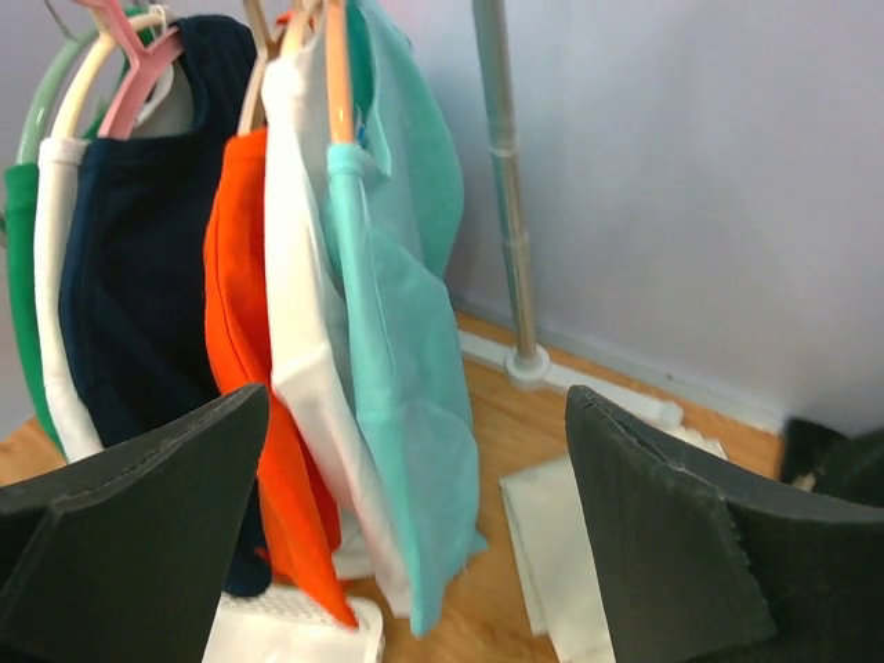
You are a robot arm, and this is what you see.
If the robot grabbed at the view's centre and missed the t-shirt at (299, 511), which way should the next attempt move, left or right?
left
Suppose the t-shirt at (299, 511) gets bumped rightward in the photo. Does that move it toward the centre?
yes
